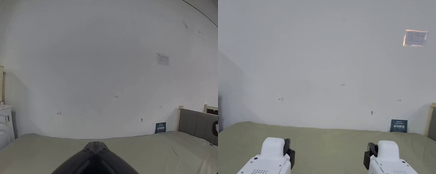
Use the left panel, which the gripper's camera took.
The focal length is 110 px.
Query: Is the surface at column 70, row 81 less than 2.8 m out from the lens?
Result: Yes.
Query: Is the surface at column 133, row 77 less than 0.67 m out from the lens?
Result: No.
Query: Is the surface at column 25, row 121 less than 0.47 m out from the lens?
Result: No.
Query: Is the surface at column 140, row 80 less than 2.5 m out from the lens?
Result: Yes.
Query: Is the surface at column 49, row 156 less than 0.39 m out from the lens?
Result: No.
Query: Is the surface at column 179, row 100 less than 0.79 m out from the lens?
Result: No.
